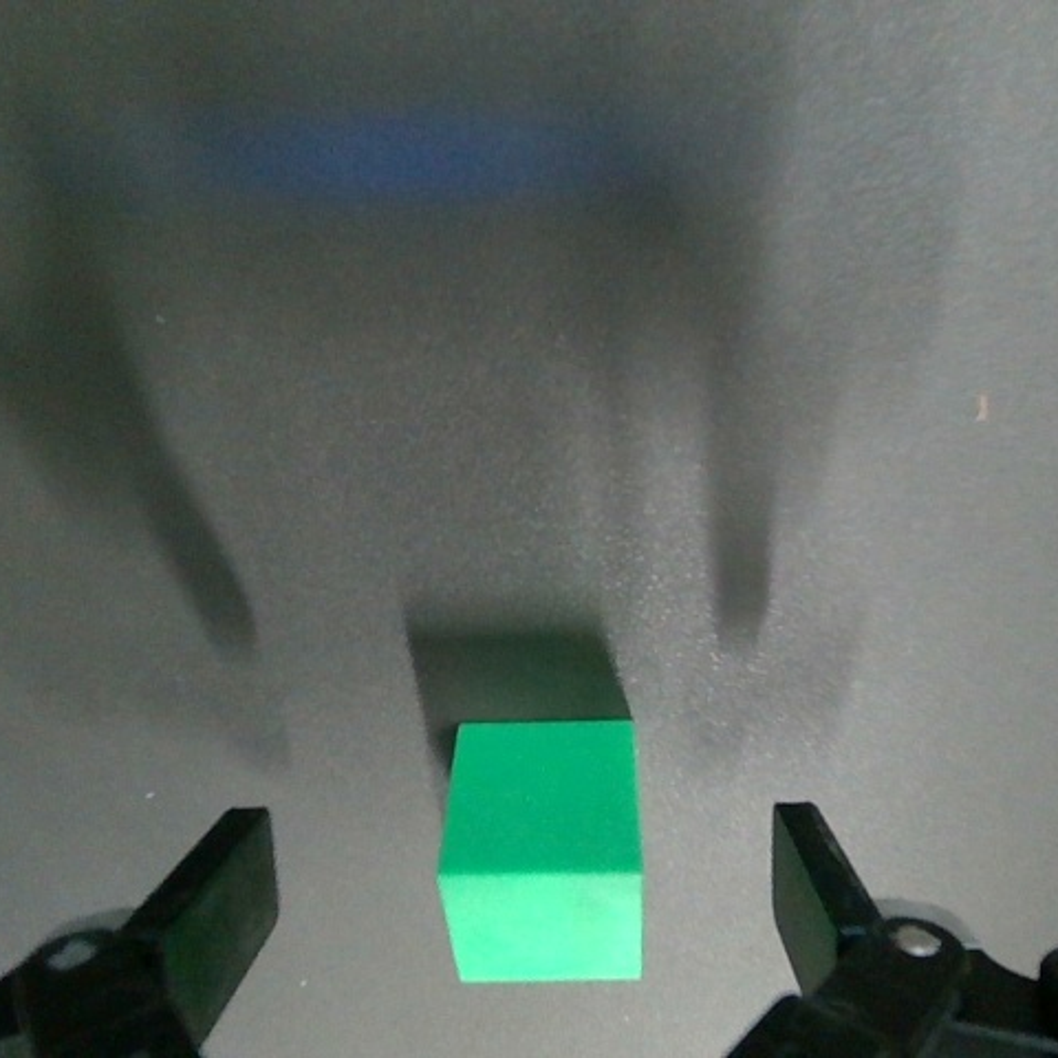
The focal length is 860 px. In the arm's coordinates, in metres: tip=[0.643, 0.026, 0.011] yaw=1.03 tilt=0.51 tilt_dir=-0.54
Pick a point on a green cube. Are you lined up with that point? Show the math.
Green cube: at (541, 849)
Going straight down, the gripper lands at: (526, 861)
Error right in the picture ≈ 0.003 m
Error up in the picture ≈ 0.018 m
Picture right, in the arm's axes = (cos(yaw), sin(yaw)) = (cos(1.03), sin(1.03)) = (0.515, 0.857)
Picture up, in the arm's axes = (-sin(yaw), cos(yaw)) = (-0.857, 0.515)
Move = error right × picture right + error up × picture up = 0.003 × (0.515, 0.857) + 0.018 × (-0.857, 0.515) = (-0.014, 0.012) m
Target = tip + move = (0.643, 0.026) + (-0.014, 0.012) = (0.629, 0.038) m
Distance to move = √((-0.014)² + 0.012²) = 0.018 m
Lined up (within 0.02 m)? 0.018 < 0.02, so yes
